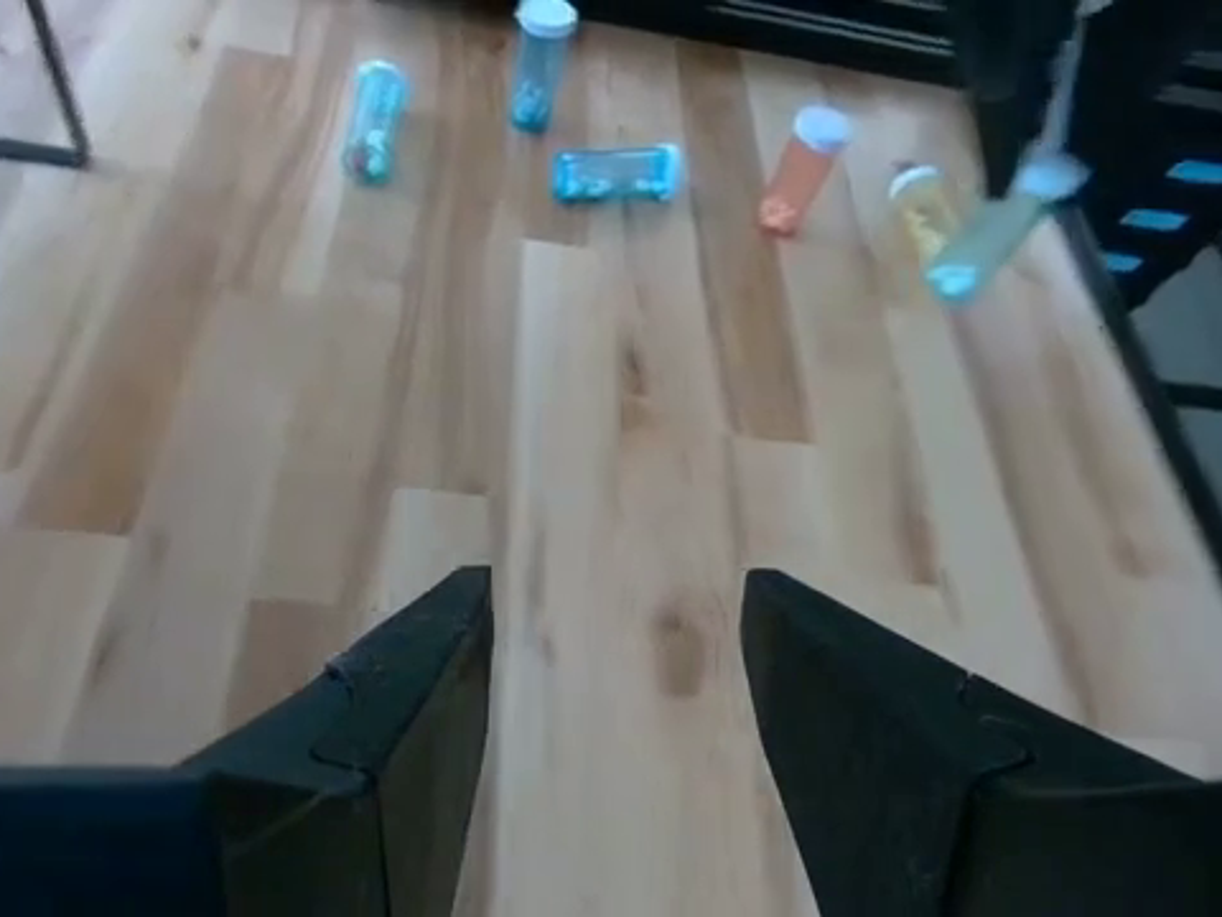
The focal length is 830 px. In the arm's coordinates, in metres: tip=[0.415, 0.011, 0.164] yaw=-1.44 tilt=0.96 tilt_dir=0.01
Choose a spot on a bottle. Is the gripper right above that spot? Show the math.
Bottle: pixel (994, 235)
Spot straight below the gripper: (498, 848)
Gap right in the picture ~ 0.170 m
Gap up in the picture ~ 0.202 m
Picture right, in the arm's axes = (cos(yaw), sin(yaw)) = (cos(-1.44), sin(-1.44)) = (0.130, -0.991)
Picture up, in the arm's axes = (-sin(yaw), cos(yaw)) = (0.991, 0.130)
Move = gap right * picture right + gap up * picture up = 0.170 * (0.130, -0.991) + 0.202 * (0.991, 0.130) = (0.222, -0.142) m
Target = tip + move = (0.415, 0.011) + (0.222, -0.142) = (0.637, -0.131) m
Length of the move = sqrt(0.222**2 + (-0.142)**2) = 0.264 m
Lined up (within 0.02 m)? 0.264 >= 0.02, so no
